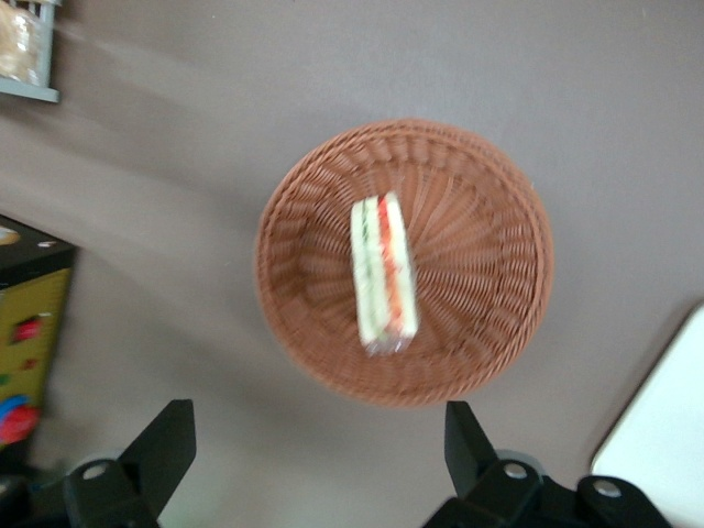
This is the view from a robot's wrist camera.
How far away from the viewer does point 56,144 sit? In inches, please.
18.5 in
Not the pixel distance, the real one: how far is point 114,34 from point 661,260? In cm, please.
62.2 cm
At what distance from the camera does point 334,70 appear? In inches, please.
17.0 in
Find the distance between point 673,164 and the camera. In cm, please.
43.0 cm
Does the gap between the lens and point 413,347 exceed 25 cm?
yes
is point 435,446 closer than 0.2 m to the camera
no
